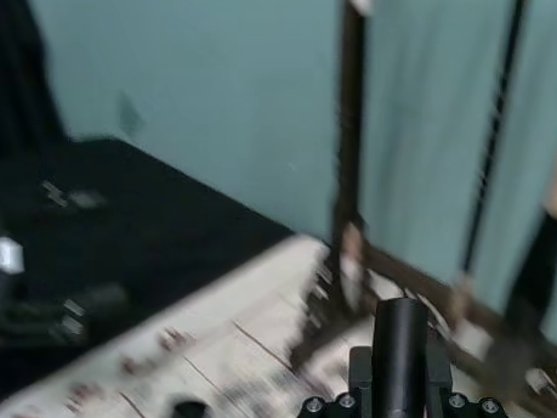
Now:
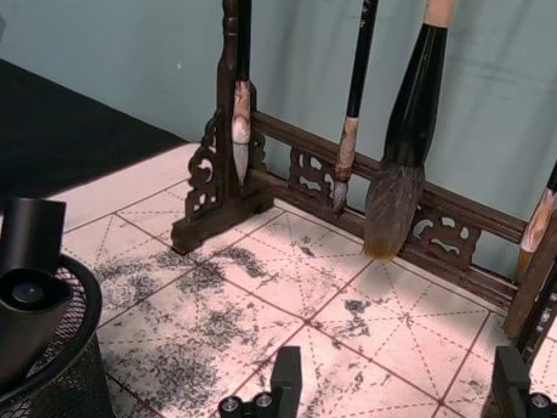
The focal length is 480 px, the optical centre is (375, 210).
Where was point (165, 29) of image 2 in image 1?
[276, 132]
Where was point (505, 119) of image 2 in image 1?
out of view
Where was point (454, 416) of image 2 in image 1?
out of view
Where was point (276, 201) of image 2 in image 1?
hidden
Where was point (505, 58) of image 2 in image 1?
out of view
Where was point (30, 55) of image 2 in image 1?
[159, 145]
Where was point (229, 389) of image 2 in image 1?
out of view
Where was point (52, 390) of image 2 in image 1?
out of view
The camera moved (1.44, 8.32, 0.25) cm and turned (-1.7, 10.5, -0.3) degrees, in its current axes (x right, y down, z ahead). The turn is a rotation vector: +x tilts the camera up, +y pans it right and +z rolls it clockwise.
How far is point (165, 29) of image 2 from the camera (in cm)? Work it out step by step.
Same point in image 1: (276, 132)
Lens distortion: small
Corrected for the turn = (276, 132) rotated by (1.7, -10.5, 0.3) degrees = (179, 112)
Shift in y = 112 - 29 = 83 px
Pixels from centre = 112 - 210 = -98 px
Depth = (focal length * move down - pixels from centre * move ahead) / shift = (480 * 8.32 - (-98) * 0.25) / 83 = (3993.6 - (-24.5)) / 83 = 4018.1 / 83 = 48.4 cm
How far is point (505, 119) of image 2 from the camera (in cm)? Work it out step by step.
Same point in image 1: out of view, so can't triangulate
Estimated depth ~ 35.6 cm
